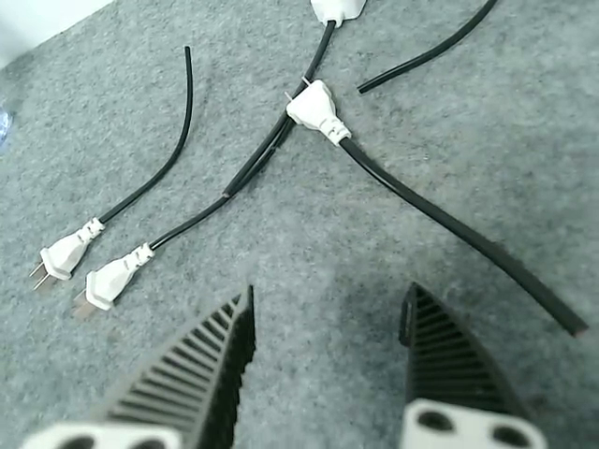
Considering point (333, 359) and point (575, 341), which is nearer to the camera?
point (575, 341)

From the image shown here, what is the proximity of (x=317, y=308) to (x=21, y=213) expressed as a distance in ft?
0.746

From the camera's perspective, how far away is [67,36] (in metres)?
0.375

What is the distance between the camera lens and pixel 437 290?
166mm

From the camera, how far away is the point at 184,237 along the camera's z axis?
0.739ft

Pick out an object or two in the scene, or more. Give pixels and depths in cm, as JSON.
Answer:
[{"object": "single plug", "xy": [317, 105], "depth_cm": 21.2}, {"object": "outer plug", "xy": [65, 257], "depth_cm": 23.8}]

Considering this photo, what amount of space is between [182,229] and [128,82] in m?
0.150

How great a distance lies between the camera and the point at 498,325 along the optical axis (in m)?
0.154

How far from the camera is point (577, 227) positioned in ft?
0.518

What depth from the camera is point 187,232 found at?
226 millimetres

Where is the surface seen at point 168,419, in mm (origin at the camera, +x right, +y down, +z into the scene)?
(-24, 36, 78)

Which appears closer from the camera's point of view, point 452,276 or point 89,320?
point 452,276

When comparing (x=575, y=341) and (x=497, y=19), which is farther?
(x=497, y=19)

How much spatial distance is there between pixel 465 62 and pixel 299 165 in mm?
95

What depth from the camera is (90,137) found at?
0.297m

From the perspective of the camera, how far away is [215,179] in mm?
236

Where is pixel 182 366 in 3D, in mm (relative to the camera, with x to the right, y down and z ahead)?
(-25, 30, 91)

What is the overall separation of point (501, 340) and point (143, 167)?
0.216m
